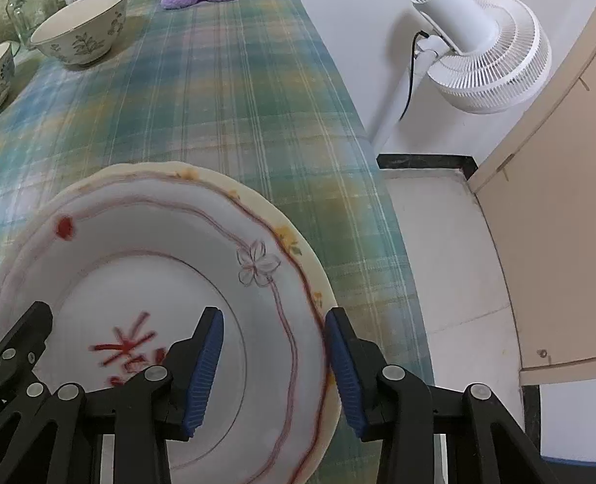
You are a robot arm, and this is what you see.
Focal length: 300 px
- sensor-to-surface at (437, 412) distance: 0.067 m
- sensor-to-surface at (454, 214) distance: 1.095 m
- sensor-to-surface at (66, 205) distance: 0.119 m
- sensor-to-surface at (79, 121) distance: 0.211 m
- sensor-to-surface at (191, 273) distance: 0.137 m
